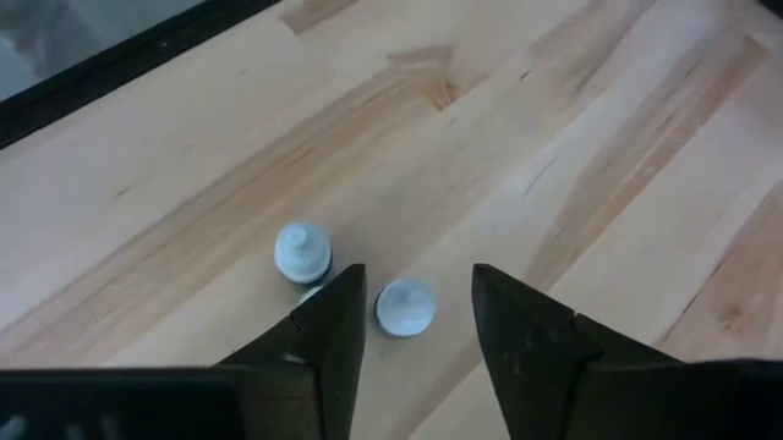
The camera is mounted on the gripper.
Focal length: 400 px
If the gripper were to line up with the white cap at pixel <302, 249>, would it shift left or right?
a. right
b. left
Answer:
b
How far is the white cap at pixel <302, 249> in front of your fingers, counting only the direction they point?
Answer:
0.8 centimeters
